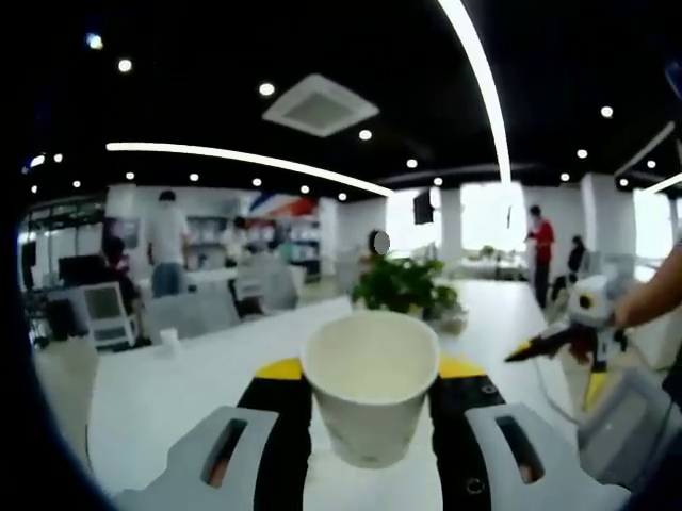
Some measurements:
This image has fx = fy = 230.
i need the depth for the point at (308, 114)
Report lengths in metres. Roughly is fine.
approximately 2.0 m
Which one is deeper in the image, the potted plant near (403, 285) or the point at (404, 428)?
the potted plant near (403, 285)
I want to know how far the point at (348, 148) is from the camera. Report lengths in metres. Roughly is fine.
approximately 3.8 m
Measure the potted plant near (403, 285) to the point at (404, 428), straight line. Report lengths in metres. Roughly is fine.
approximately 0.6 m
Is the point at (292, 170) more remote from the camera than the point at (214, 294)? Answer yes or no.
yes
